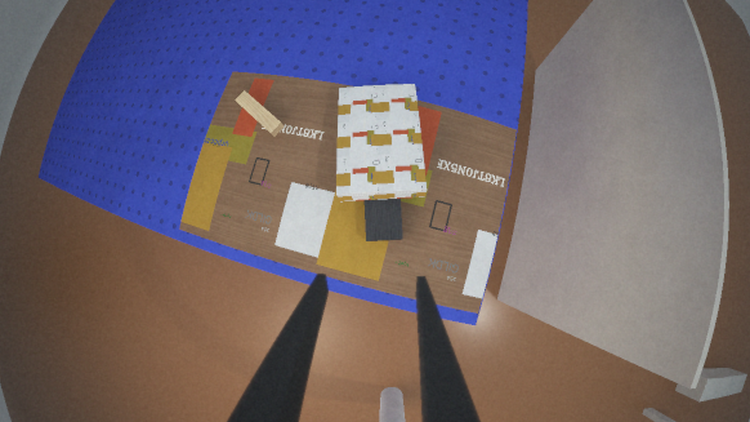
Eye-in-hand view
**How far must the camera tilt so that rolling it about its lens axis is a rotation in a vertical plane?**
83°

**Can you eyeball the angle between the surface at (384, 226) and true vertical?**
90°

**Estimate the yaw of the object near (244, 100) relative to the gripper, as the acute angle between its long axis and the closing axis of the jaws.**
41°

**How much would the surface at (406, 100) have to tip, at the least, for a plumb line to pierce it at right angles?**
10°

